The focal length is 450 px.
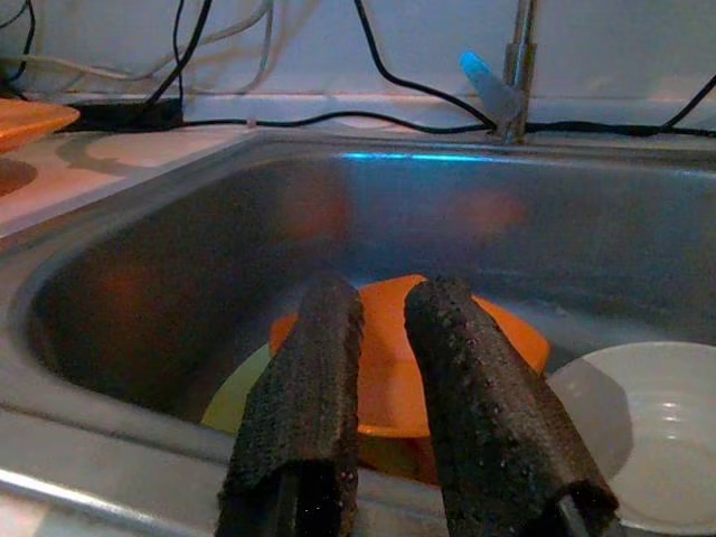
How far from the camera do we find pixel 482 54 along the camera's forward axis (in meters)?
0.450

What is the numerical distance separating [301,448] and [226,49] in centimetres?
56.1

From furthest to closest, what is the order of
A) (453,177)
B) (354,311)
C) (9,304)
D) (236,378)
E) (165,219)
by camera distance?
(453,177) → (236,378) → (165,219) → (9,304) → (354,311)

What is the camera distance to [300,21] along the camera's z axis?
490 mm

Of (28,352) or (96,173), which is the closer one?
(28,352)

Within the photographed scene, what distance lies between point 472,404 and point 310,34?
51.4cm

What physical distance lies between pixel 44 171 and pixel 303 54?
11.41 inches

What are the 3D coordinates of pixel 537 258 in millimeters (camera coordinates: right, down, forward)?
(171, -6, 429)

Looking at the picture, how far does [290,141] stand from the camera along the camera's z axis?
0.467 meters

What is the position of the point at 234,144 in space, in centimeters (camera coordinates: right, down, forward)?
(-12.5, -12.0, 44.9)

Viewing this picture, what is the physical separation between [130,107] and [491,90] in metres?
0.416

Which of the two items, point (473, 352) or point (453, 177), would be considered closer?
point (473, 352)

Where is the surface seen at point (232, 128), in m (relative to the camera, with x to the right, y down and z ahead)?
(-0.150, -0.162, 0.530)

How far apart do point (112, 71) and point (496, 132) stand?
1.584 ft

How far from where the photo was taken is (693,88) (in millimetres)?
425

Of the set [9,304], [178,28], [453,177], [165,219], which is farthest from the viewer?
[178,28]

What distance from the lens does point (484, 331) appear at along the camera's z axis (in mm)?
77

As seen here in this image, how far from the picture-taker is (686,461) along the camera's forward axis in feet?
0.902

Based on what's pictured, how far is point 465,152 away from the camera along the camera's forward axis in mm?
421

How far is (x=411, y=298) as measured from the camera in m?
0.094

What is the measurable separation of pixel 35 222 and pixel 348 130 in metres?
0.322

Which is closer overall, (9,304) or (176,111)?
(9,304)

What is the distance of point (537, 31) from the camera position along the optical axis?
1.434ft
